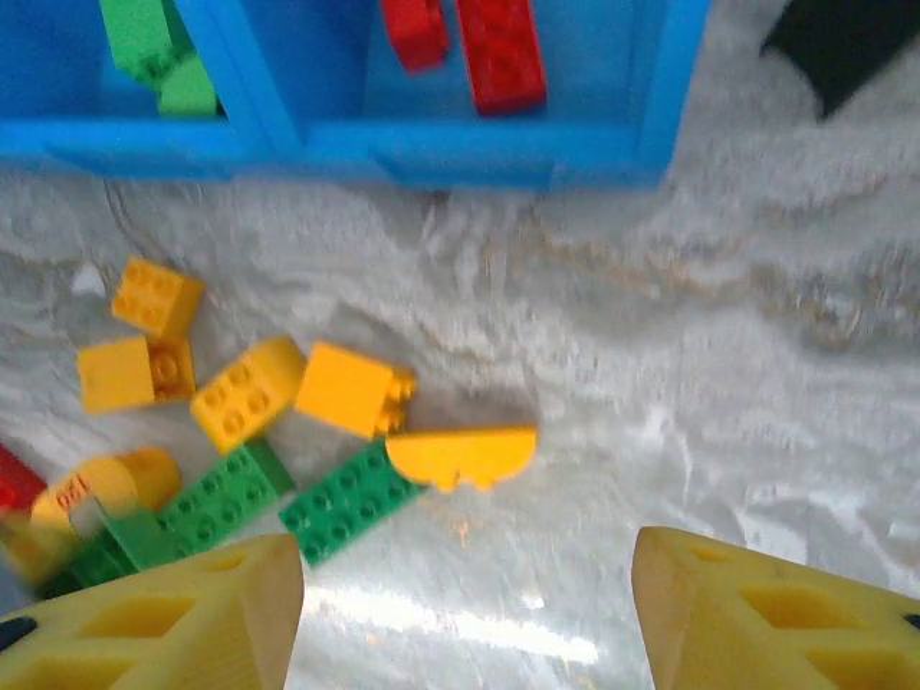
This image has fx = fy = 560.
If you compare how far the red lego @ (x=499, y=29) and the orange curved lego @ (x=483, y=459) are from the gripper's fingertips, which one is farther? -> The red lego
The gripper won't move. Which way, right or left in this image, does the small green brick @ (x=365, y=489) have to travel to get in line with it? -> Right
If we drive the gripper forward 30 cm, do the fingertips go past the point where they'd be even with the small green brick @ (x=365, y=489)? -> Yes
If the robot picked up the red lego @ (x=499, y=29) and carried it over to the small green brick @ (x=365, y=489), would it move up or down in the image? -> Down
